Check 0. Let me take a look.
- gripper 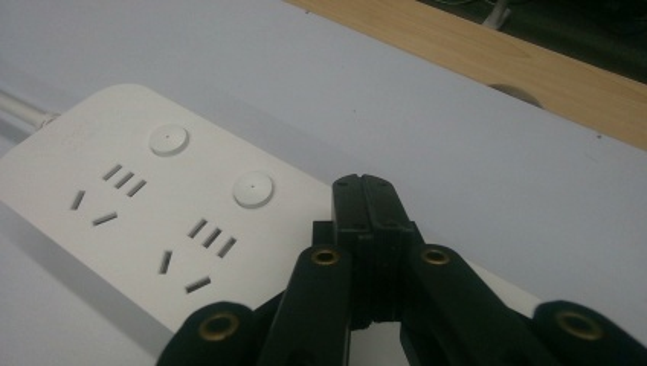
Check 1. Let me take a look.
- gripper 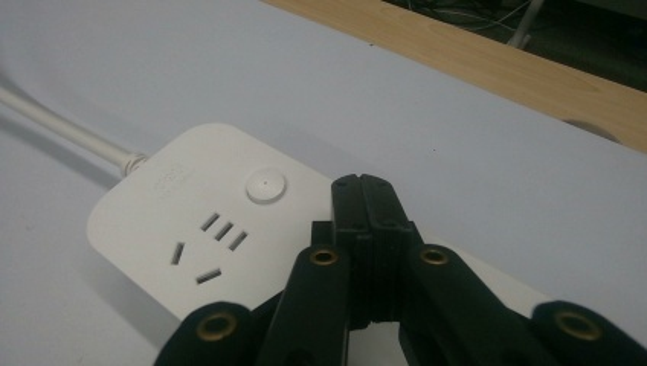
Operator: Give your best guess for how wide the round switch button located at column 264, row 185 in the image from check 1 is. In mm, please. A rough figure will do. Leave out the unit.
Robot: 14
